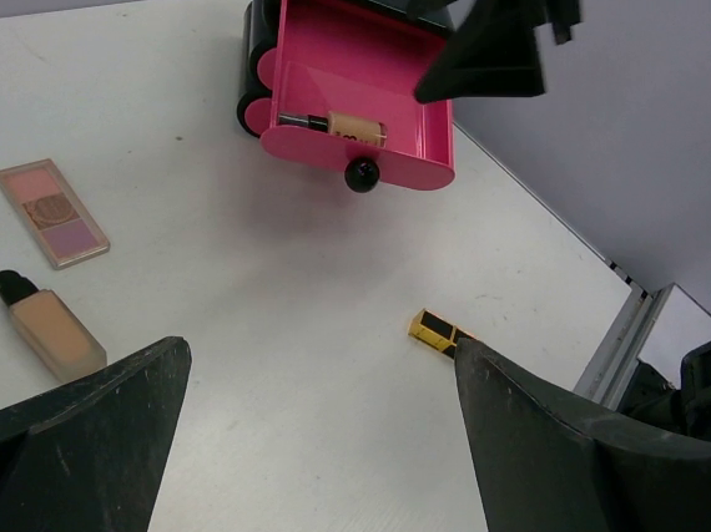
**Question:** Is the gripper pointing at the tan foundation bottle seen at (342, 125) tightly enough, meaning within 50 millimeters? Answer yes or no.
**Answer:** no

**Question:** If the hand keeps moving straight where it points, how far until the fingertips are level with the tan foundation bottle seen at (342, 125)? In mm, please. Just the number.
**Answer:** 287

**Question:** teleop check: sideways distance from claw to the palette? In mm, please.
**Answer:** 251 to the left

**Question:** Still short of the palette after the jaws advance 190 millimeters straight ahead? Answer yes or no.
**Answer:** yes

